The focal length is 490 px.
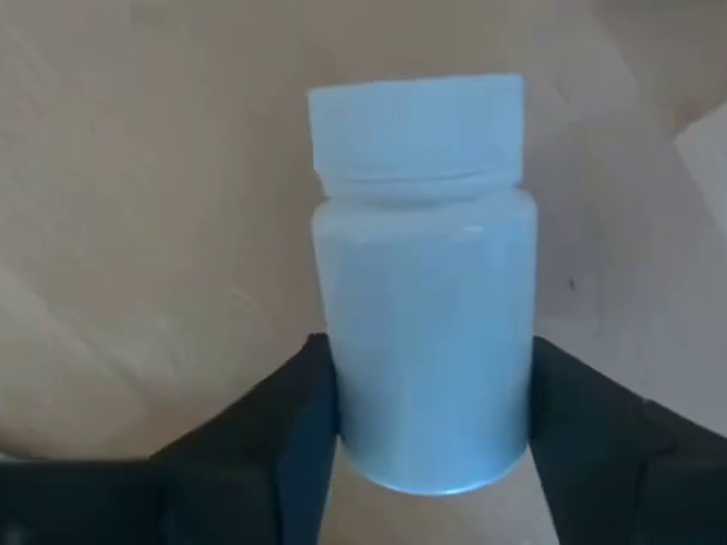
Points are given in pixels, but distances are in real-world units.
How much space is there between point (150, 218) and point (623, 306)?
0.123 metres

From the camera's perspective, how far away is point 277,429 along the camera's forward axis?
2.45 inches

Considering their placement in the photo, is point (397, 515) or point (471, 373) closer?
point (471, 373)

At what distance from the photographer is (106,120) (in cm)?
12.1

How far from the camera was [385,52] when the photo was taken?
4.25 inches

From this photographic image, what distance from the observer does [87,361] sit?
14.7 cm

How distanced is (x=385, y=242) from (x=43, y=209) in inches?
4.07

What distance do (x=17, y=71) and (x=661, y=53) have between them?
14.8 cm

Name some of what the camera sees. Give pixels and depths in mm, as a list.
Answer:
- white bottle (424, 288): 78 mm
- white cap (418, 129): 74 mm

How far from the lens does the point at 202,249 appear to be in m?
0.130

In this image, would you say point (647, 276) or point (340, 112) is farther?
point (647, 276)

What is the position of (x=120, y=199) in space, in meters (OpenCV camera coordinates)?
(-0.062, -0.019, 0.128)

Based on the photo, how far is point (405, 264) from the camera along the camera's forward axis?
0.254 ft

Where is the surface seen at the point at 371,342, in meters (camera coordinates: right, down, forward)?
(0.002, 0.012, 0.084)

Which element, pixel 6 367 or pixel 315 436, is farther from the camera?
pixel 6 367

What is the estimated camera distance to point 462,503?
0.147m

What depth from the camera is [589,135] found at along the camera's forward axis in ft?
0.356
